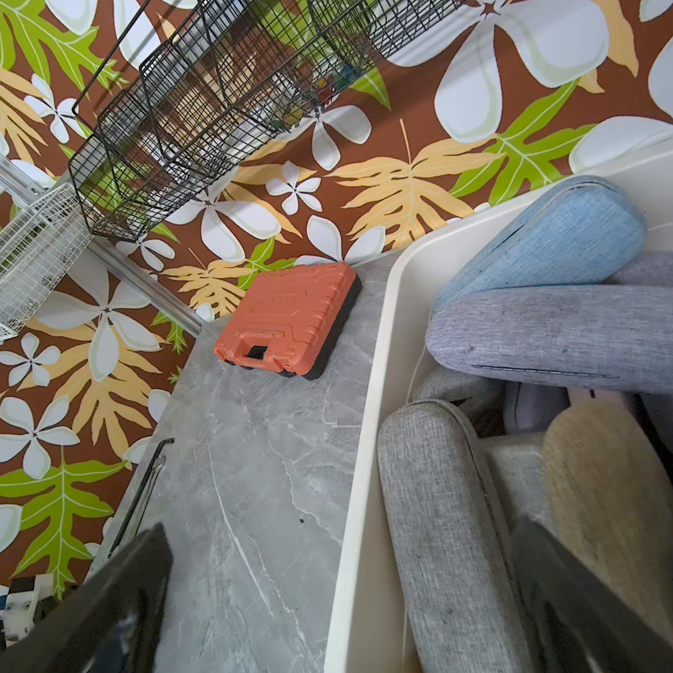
Quick check: fingertips to the blue case located at <575, 236>, along the approach axis, how far? Measure in centimetres. Leave out the unit.
16.7
Does the end effector need a leftward or rightward shift to align with the blue case located at <575, 236>?
right
In the picture from the camera on the wrist, what's the up/down difference between the blue case located at <575, 236> and the gripper's direction line? Measure in centimetres. Leave out the unit. Positive means down.
-3.6
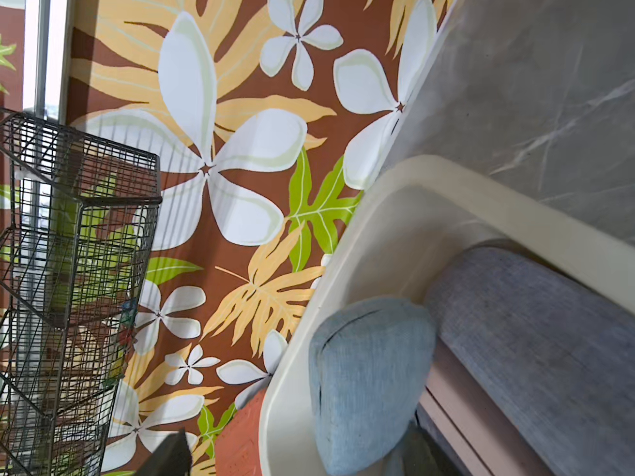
Quick check: fingertips to the cream-white rectangular plastic storage tub located at <433, 209>, along the approach axis, how far? Measure in centimetres. Leave out the unit.
10.7
Does the end effector need a leftward or rightward shift to align with the cream-white rectangular plastic storage tub located at <433, 209>?
right
In the picture from the camera on the wrist, what's the up/down difference between the cream-white rectangular plastic storage tub located at <433, 209> and the gripper's direction line? Measure in centimetres. Leave out the unit. Count down as positive.
-3.5
